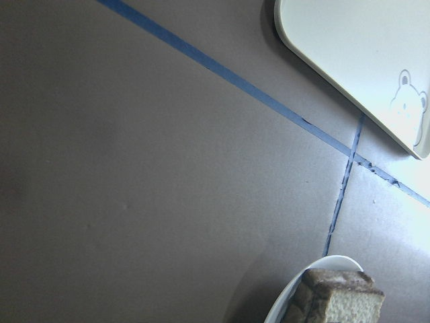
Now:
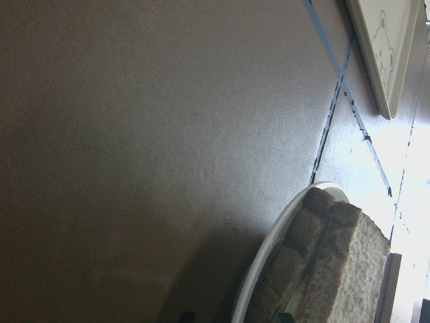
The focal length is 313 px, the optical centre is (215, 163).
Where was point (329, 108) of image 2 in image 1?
[341, 183]
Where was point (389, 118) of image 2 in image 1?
[421, 159]
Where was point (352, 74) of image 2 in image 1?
[366, 144]
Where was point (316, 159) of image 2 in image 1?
[330, 225]
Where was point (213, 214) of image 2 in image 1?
[243, 288]
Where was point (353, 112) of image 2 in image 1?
[373, 171]
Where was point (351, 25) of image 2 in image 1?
[359, 109]
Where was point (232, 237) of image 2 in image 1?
[259, 297]
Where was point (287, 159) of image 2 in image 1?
[301, 235]
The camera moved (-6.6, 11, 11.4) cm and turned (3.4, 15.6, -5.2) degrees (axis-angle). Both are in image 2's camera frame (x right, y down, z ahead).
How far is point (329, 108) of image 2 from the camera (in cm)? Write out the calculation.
In image 1: (341, 183)
Lens distortion: small
With the camera's turn undone = (341, 183) rotated by (-3.4, -15.6, 5.2) degrees = (247, 207)
Parallax in y = 207 − 108 = 99 px
Pixels from centre = 207 − 163 = 44 px
Depth = (focal length × move down − pixels from centre × move ahead) / parallax = (313 × 11 − 44 × 11.4) / 99 = (3443 − 501.6) / 99 = 2941.4 / 99 = 29.7 cm
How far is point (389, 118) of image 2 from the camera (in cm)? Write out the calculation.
In image 1: (421, 159)
Lens distortion: small
With the camera's turn undone = (421, 159) rotated by (-3.4, -15.6, 5.2) degrees = (314, 190)
Parallax in x = 314 − 389 = -75 px
Pixels from centre = 314 − 215 = 99 px
Depth = (focal length × move right − pixels from centre × move ahead) / parallax = (313 × (-6.6) − 99 × 11.4) / (-75) = (-2065.8 − 1128.6) / (-75) = -3194.4 / (-75) = 42.6 cm
